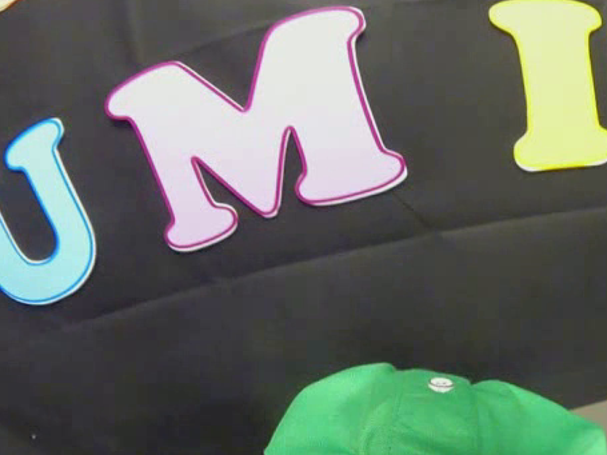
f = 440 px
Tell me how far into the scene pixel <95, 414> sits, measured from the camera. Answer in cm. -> 78.3 centimetres
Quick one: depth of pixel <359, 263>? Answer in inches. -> 24.7 inches
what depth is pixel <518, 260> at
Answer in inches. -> 23.6 inches
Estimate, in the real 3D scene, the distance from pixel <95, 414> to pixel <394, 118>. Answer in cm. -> 84.8 centimetres
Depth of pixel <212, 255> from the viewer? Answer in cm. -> 64.1 centimetres
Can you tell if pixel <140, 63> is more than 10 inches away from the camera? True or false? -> True
